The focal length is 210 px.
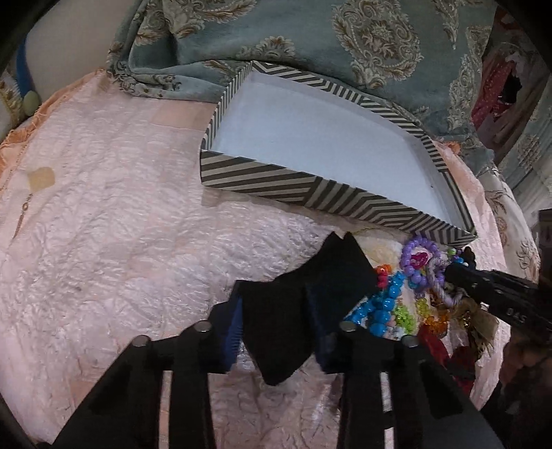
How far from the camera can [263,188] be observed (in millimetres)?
147

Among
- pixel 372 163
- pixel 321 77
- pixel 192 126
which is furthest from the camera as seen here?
pixel 321 77

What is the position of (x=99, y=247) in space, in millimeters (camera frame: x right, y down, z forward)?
(-123, 11, 109)

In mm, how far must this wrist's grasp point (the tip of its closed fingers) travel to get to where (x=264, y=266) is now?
15

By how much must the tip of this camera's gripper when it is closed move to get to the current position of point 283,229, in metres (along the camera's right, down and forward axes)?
(0.005, -0.036, 0.019)

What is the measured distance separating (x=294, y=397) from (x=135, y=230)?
0.15m

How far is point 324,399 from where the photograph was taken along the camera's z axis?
9.7 cm

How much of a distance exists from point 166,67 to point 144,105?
9.8 centimetres

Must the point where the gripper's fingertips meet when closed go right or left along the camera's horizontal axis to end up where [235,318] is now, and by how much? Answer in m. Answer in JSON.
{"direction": "left", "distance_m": 0.018}

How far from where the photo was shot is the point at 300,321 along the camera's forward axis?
0.330ft

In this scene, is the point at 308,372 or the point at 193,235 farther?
the point at 193,235

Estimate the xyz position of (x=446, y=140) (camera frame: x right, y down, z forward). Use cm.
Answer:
(41.3, -22.1, 35.5)

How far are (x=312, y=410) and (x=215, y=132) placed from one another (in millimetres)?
211

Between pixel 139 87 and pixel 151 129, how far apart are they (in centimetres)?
12.5

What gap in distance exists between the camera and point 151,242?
4.75 inches

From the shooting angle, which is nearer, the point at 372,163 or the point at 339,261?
the point at 339,261

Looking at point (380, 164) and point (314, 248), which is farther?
point (380, 164)

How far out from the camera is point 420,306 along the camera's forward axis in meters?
0.14

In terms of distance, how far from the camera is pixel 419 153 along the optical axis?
0.978 ft

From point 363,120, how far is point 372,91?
86 mm

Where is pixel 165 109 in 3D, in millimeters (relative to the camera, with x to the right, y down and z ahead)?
(-139, -152, 206)

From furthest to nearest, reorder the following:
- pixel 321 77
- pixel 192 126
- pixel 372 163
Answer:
pixel 321 77, pixel 372 163, pixel 192 126

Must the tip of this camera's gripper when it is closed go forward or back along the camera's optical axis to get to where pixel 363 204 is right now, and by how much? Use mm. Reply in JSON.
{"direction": "forward", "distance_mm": 22}

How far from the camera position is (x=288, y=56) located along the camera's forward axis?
244 mm

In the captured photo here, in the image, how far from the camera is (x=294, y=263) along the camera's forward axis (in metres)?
0.14

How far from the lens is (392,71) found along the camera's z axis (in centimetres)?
27.0

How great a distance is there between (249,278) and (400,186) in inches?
8.45
